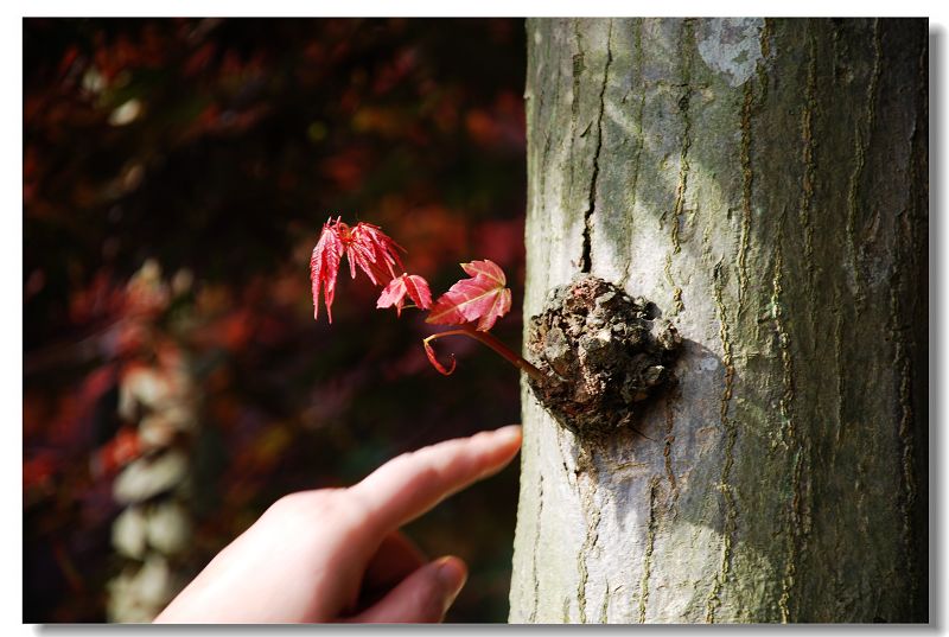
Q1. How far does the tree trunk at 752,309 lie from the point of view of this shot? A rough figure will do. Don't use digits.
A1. Forty-eight centimetres

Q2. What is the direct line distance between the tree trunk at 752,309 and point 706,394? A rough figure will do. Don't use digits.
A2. Four centimetres

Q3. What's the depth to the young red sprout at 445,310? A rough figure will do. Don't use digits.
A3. Forty-eight centimetres

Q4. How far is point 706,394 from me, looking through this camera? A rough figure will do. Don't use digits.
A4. Forty-eight centimetres

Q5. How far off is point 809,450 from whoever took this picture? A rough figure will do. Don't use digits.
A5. Forty-eight centimetres

